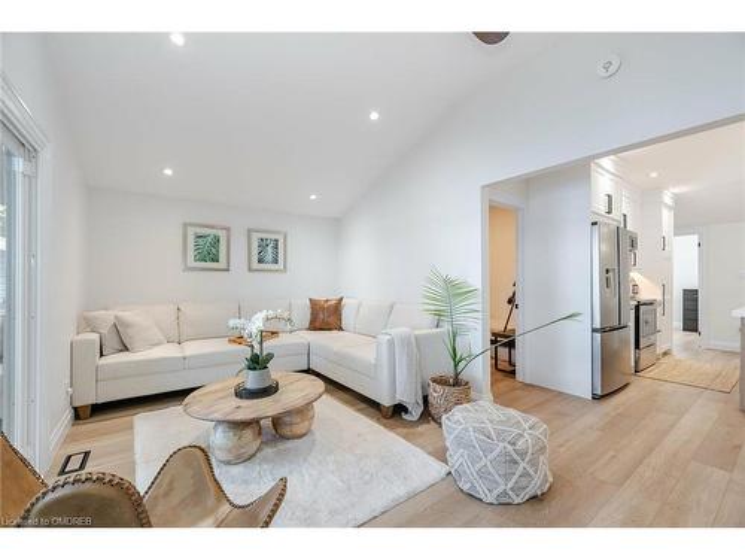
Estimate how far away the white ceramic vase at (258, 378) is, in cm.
214.6
